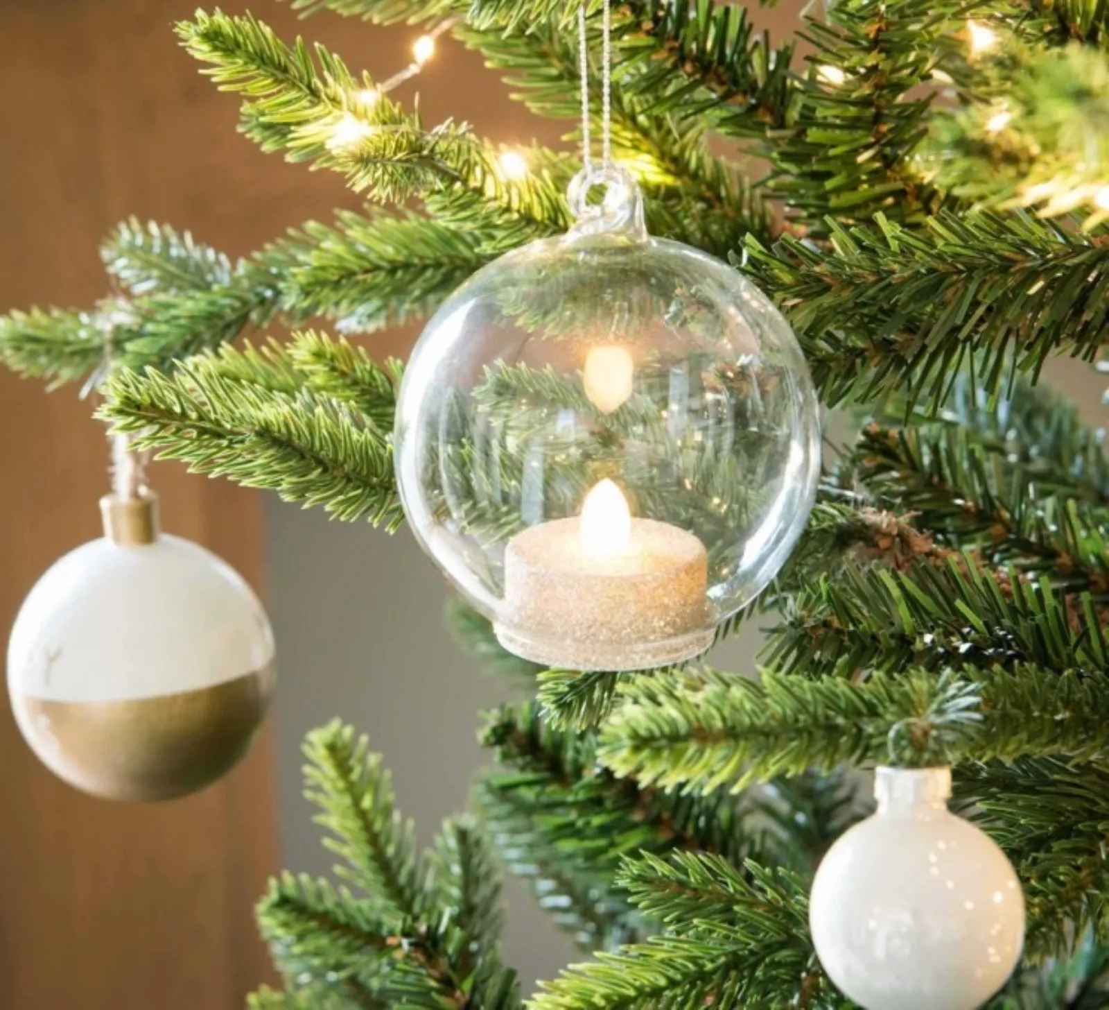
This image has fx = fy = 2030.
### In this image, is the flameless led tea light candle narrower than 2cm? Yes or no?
No.

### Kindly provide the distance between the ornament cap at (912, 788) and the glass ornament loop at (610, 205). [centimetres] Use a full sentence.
The distance separating the ornament cap at (912, 788) and the glass ornament loop at (610, 205) is roughly 13.0cm.

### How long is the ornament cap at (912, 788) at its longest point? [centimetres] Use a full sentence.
Measured along its longest side, the ornament cap at (912, 788) is about 1.3cm.

